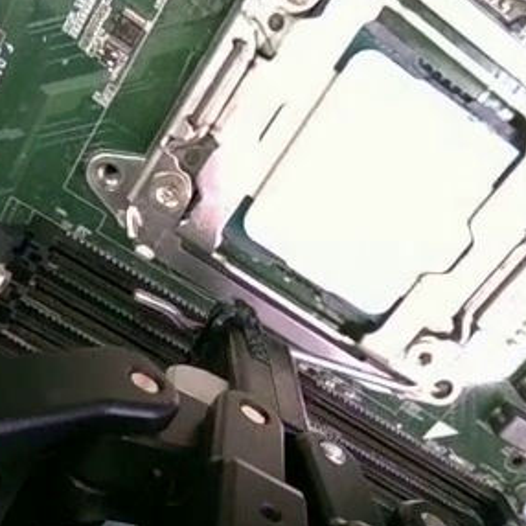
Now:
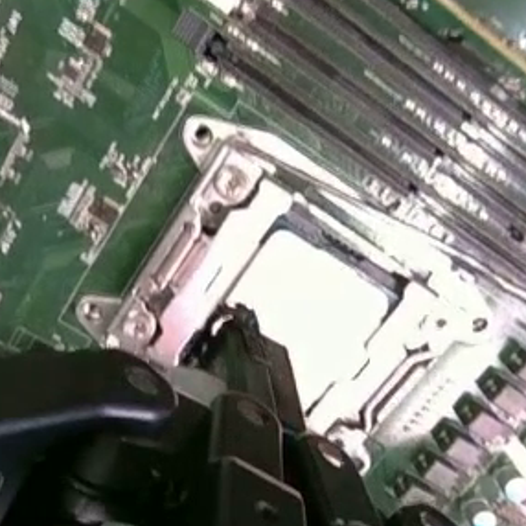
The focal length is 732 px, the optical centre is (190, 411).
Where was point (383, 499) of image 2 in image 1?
[474, 436]
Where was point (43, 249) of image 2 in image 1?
[43, 84]
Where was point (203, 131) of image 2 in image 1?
out of view
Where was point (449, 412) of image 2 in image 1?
out of view
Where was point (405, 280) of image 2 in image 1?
out of view
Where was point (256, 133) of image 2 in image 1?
out of view
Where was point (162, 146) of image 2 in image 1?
out of view
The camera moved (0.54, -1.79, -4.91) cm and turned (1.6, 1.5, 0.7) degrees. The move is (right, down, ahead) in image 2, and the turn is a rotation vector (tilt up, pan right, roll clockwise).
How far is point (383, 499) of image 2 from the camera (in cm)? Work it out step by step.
Same point in image 1: (474, 436)
Lens distortion: small
Corrected for the turn = (474, 436) rotated by (-1.6, -1.5, -0.7) degrees = (453, 453)
Shift in x = 453 - 383 = 70 px
Pixels from centre = 453 - 190 = 263 px
Depth = (focal length · move right - pixels from centre · move ahead) / shift = (732 · 0.54 - 263 · (-4.91)) / 70 = (395.28 - (-1291.33)) / 70 = 1686.61 / 70 = 24.1 cm
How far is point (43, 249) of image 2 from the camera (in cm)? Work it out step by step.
Same point in image 1: (43, 84)
Lens distortion: small
Corrected for the turn = (43, 84) rotated by (-1.6, -1.5, -0.7) degrees = (21, 108)
Shift in y = 108 - 249 = -141 px
Pixels from centre = 108 - 411 = -303 px
Depth = (focal length · move down - pixels from centre · move ahead) / shift = (732 · (-1.79) - (-303) · (-4.91)) / (-141) = (-1310.28 - 1487.73) / (-141) = -2798.01 / (-141) = 19.8 cm
